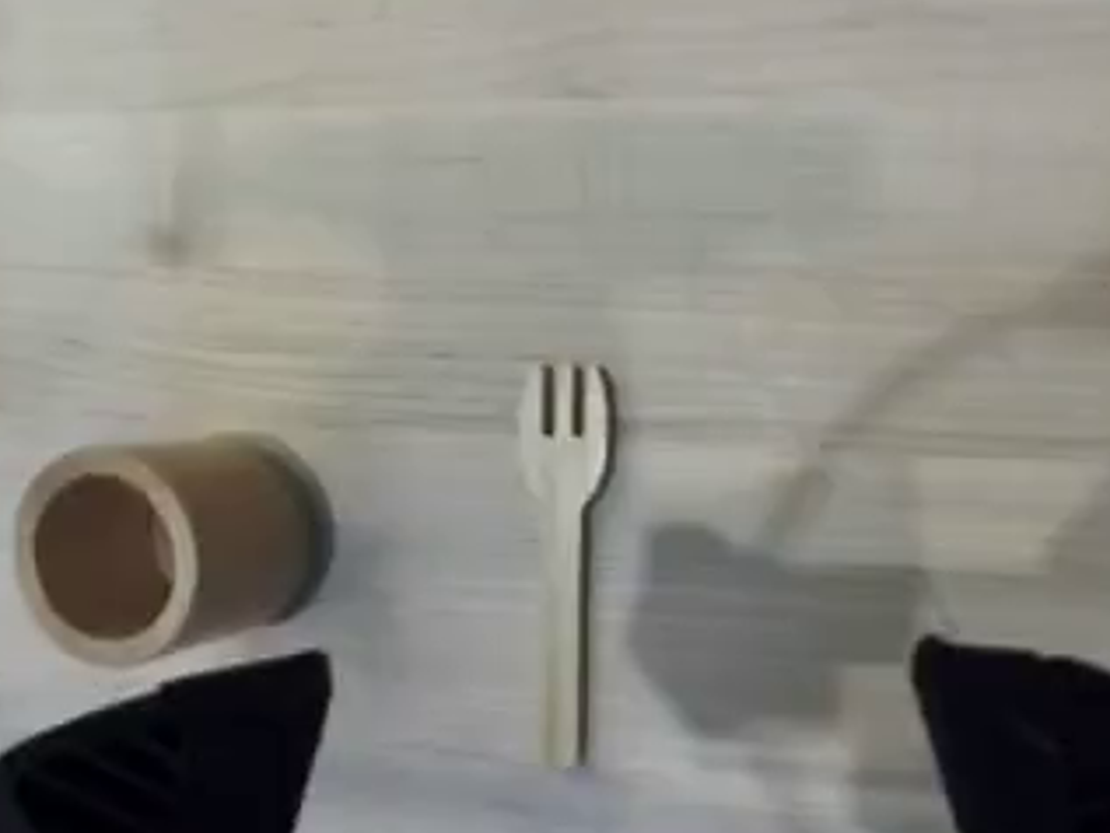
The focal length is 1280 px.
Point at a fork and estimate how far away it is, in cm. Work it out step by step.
Position in the image: (569, 390)
Edges: (565, 365), (565, 768)
Apparent size = 768 - 365 = 403 px
Real size ≈ 11.4 cm
Depth = focal length * real size / apparent size = 1280 * 11.4 / 403 = 36.2 cm
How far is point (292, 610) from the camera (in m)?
0.39
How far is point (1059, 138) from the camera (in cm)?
30.8
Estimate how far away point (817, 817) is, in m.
0.35
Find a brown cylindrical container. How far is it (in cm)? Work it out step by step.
Position in the image: (169, 502)
Edges: (17, 563), (328, 536)
Apparent size = sqrt((328 - 17)^2 + (563 - 536)^2) = 312 px
Real size ≈ 8.4 cm
Depth = focal length * real size / apparent size = 1280 * 8.4 / 312 = 34.5 cm
